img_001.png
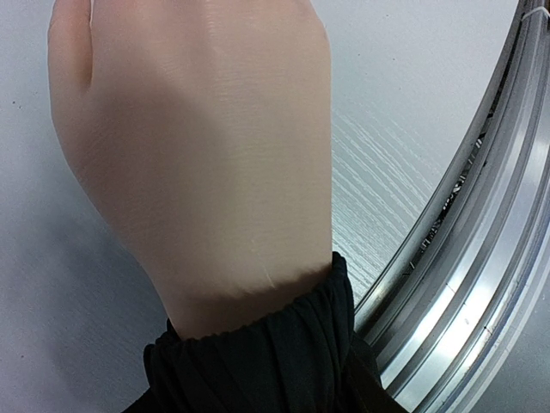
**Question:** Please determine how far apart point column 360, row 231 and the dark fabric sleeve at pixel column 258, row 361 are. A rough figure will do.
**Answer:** 8 centimeters

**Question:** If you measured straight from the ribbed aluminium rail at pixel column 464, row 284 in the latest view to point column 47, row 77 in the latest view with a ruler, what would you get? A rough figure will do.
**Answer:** 22 centimeters

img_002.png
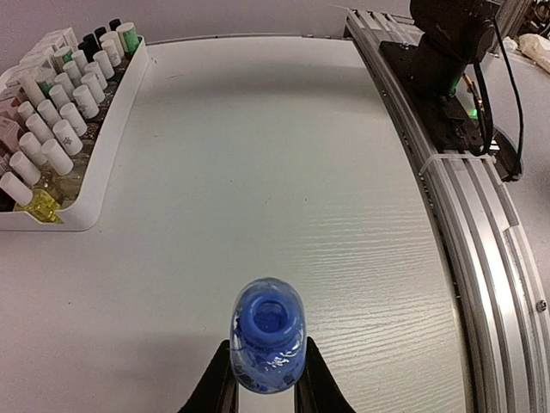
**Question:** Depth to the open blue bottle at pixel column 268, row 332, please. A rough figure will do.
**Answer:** 6 centimeters

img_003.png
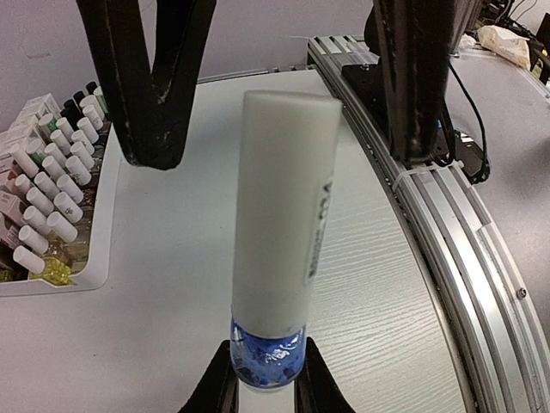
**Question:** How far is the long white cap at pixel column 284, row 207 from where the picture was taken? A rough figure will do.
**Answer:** 4 centimeters

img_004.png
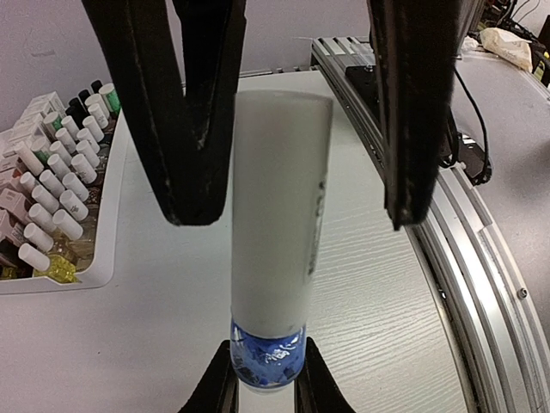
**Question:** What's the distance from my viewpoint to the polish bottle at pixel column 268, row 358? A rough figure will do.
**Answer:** 6 centimeters

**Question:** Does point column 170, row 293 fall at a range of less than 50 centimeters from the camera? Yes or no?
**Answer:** yes

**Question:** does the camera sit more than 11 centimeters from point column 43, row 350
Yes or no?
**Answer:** yes

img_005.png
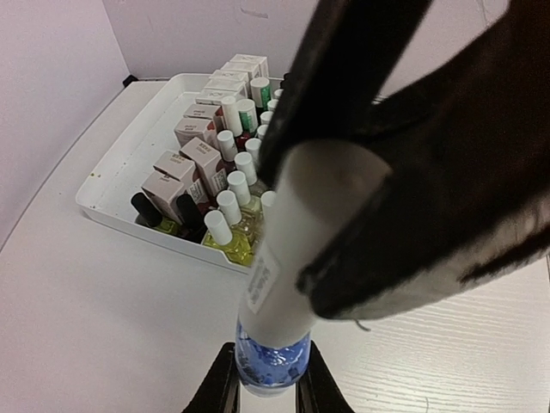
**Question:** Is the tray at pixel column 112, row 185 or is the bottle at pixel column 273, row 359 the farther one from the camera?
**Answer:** the tray

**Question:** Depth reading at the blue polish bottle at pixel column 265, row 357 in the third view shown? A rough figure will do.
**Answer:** 6 centimeters

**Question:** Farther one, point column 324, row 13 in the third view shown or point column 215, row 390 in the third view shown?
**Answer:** point column 324, row 13 in the third view shown

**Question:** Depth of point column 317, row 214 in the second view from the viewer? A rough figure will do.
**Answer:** 24 centimeters

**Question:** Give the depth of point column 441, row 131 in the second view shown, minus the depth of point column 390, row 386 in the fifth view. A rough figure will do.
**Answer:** 7 centimeters

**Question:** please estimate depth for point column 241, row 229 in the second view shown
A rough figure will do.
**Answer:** 23 centimeters

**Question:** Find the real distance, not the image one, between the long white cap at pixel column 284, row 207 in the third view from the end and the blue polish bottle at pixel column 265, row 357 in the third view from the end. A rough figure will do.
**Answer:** 4 centimeters

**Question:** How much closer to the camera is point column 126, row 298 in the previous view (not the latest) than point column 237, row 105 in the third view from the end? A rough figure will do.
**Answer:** 14 centimeters

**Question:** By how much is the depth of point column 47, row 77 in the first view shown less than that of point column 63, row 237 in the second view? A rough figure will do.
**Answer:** 12 centimeters

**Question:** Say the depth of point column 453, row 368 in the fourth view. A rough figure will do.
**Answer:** 19 centimeters

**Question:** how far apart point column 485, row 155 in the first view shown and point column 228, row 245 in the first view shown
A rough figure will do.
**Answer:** 15 centimeters

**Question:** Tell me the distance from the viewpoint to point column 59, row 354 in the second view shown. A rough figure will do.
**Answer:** 17 centimeters

